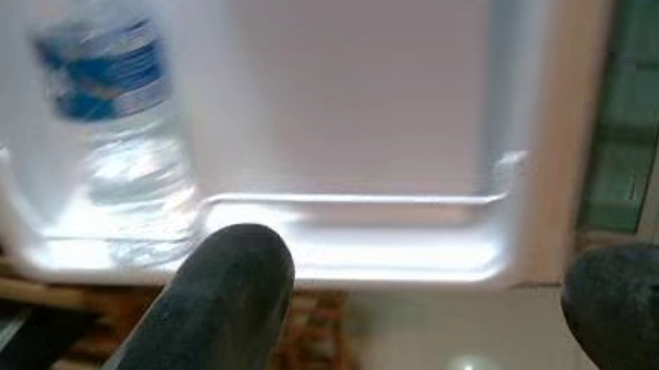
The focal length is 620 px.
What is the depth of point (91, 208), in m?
0.38
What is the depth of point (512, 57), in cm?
34.5
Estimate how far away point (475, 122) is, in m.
0.37
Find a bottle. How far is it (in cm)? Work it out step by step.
Location: (94, 33)
Opposite edges: (45, 76), (162, 43)
Span in pixels = √((162 - 45)² + (76 - 43)²) = 122 px
Actual span ≈ 6.3 cm
Distance from the camera = focal length × actual span / span in pixels = 620 × 6.3 / 122 = 32.0 cm
